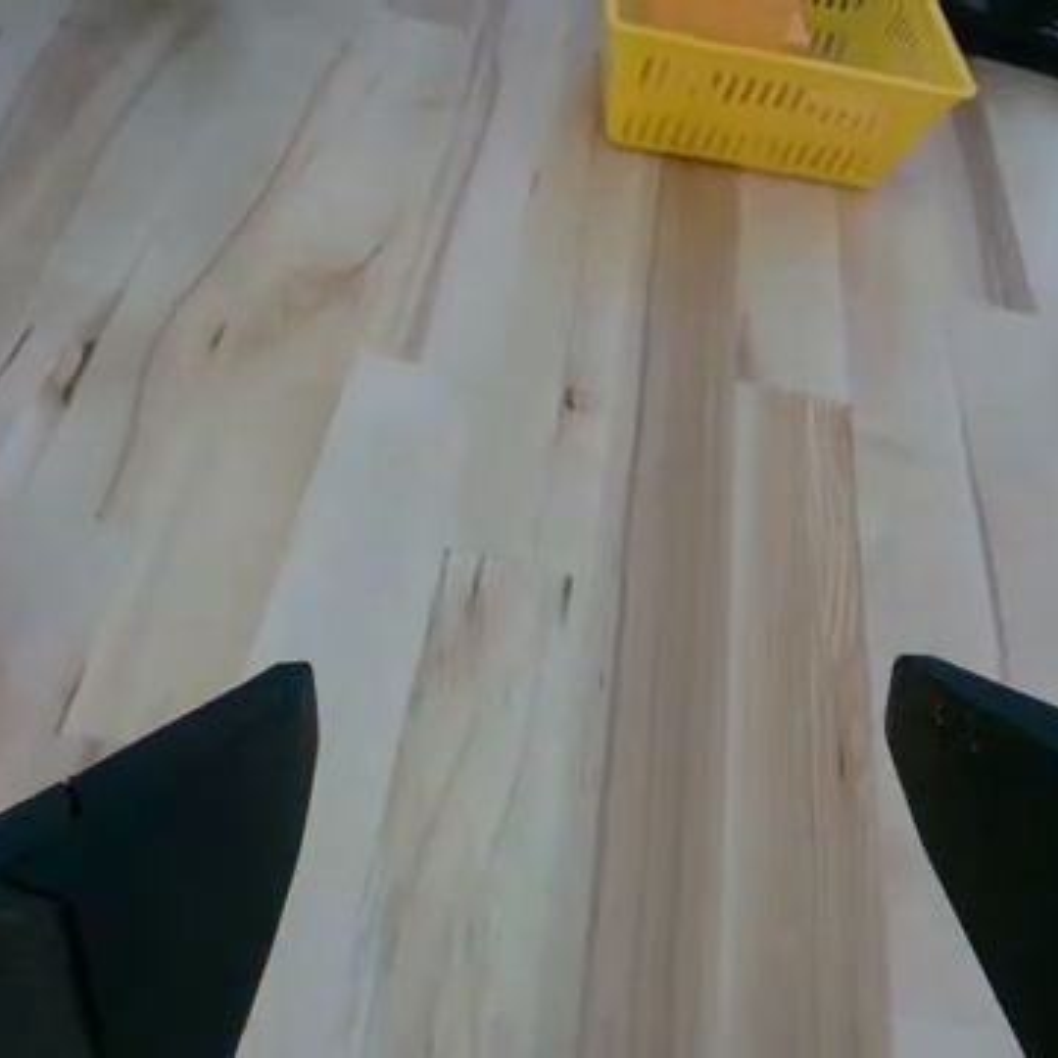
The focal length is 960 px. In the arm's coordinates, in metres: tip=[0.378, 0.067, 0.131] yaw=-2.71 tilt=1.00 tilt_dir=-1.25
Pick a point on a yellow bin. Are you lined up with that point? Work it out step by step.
Yellow bin: at (821, 116)
Spot straight below the gripper: (457, 975)
Gap right in the image ≈ 0.132 m
Gap up in the image ≈ 0.322 m
Image right, in the arm's axes = (cos(yaw), sin(yaw)) = (cos(-2.71), sin(-2.71)) = (-0.908, -0.418)
Image up, in the arm's axes = (-sin(yaw), cos(yaw)) = (0.418, -0.908)
Move = gap right × image right + gap up × image up = 0.132 × (-0.908, -0.418) + 0.322 × (0.418, -0.908) = (0.015, -0.348) m
Goal = tip + move = (0.378, 0.067) + (0.015, -0.348) = (0.393, -0.281) m
Length of the move = √(0.015² + (-0.348)²) = 0.348 m
Lined up (within 0.02 m)? 0.348 ≥ 0.02, so no
